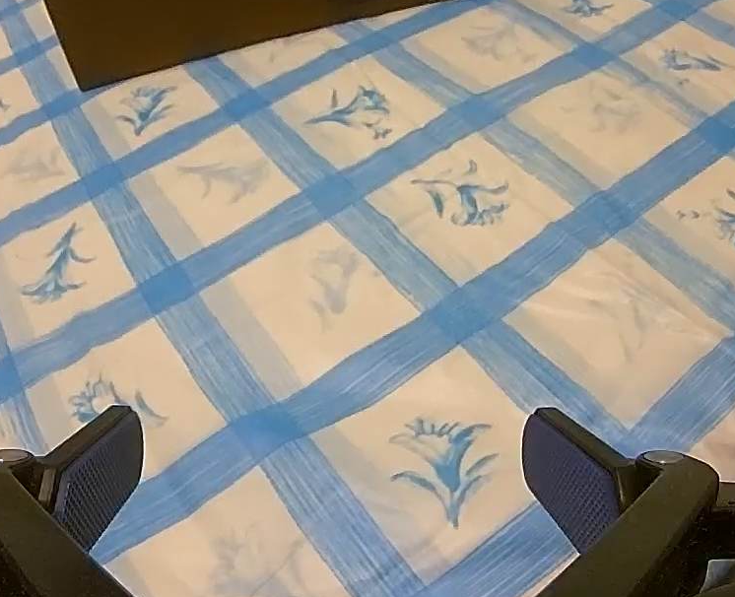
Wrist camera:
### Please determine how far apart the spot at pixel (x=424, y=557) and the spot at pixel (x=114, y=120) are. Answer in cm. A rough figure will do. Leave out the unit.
38

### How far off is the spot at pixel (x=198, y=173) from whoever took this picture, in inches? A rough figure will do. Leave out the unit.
18

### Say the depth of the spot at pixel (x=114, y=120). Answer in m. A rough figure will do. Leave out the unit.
0.51

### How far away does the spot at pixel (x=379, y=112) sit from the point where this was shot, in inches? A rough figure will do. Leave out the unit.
19

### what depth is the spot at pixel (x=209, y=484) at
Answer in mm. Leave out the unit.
323

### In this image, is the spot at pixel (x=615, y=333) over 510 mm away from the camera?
No

